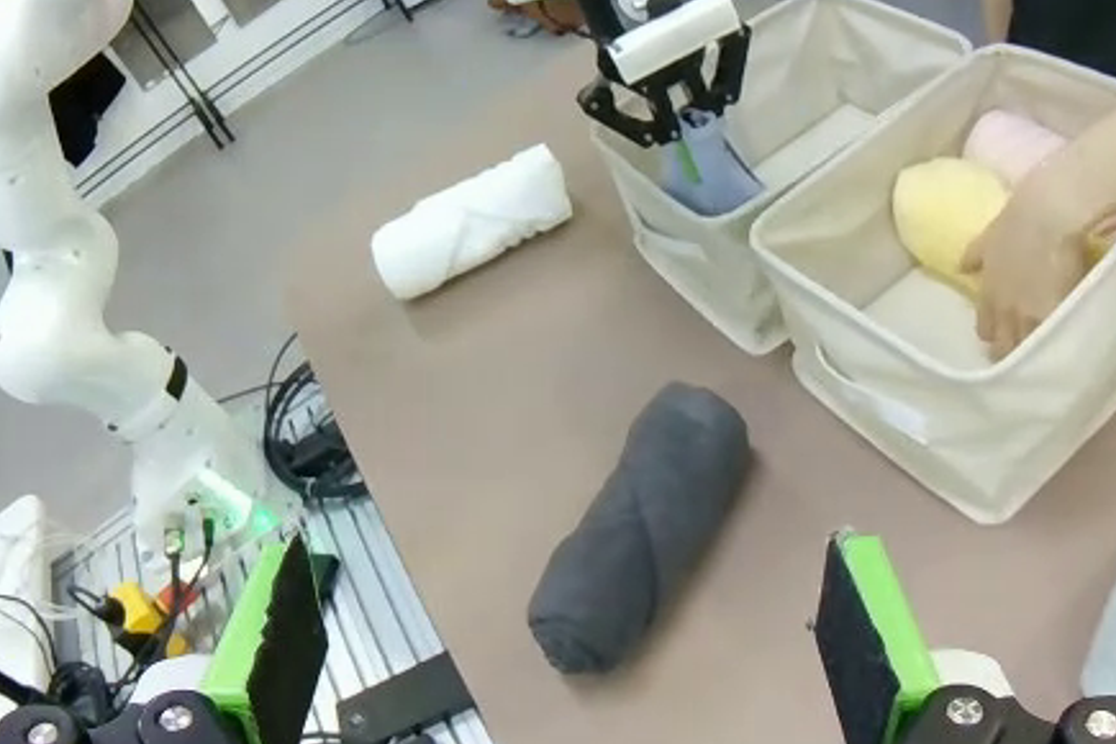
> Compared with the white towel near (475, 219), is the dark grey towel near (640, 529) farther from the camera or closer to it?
closer
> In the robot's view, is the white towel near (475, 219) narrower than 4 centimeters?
no
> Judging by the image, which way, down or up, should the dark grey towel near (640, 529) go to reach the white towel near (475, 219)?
up
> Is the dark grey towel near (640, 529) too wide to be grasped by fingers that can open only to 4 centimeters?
yes
